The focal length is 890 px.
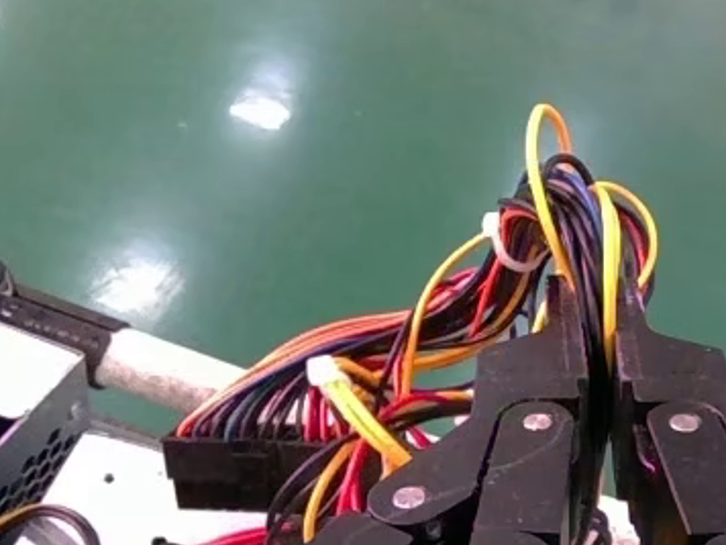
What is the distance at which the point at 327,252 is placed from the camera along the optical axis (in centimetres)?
191.5

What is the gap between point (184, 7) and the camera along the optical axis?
2.479m

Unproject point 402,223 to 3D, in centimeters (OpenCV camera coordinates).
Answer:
(9.7, -11.0, 204.5)

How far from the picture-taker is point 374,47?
2.577 m

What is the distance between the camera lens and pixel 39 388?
28.2 centimetres

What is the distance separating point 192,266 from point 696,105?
5.975ft

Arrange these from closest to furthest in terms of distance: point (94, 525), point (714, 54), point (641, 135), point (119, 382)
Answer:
point (94, 525) → point (119, 382) → point (641, 135) → point (714, 54)

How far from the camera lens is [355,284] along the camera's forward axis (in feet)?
6.129

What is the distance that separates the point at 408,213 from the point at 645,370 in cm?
196.6

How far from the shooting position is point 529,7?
303.5 cm

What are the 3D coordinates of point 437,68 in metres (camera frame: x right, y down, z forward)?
(0.222, -0.588, 2.591)

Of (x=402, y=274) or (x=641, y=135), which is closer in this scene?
(x=402, y=274)

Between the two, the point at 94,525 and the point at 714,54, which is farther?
the point at 714,54

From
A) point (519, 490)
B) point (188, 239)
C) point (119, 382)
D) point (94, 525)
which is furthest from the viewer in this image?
point (188, 239)

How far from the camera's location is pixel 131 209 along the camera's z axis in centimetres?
186.9

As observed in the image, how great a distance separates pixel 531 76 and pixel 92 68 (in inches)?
48.44

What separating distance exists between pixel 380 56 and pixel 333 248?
0.847m

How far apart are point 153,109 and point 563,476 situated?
2.112 metres

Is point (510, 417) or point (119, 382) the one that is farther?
point (119, 382)

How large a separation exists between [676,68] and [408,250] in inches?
60.78

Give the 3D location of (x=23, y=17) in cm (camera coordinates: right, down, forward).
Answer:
(-76.8, -59.0, 225.9)

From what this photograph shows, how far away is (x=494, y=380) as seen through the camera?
12.9 centimetres

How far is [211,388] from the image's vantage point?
0.393 metres
